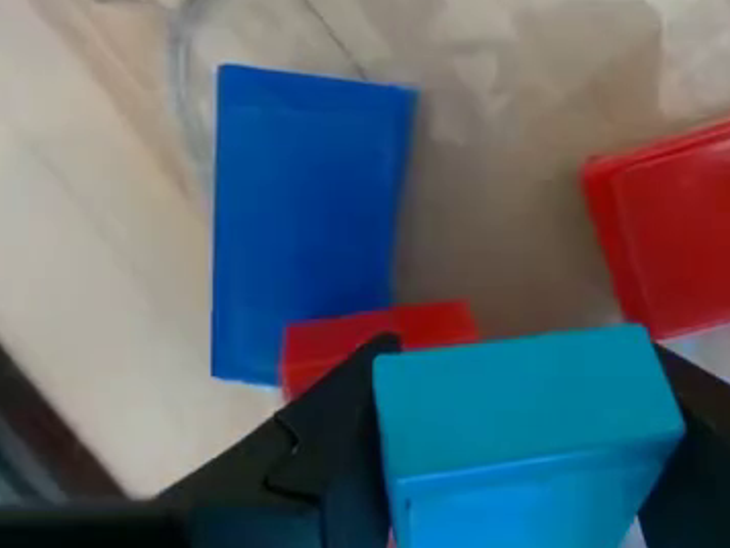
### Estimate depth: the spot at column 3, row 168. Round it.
About 17 cm

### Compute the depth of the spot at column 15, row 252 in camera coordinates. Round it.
About 17 cm

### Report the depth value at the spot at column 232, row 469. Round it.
About 7 cm

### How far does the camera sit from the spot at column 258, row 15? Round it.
About 14 cm

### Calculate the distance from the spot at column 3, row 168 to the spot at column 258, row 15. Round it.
About 7 cm

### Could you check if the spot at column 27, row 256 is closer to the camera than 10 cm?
No

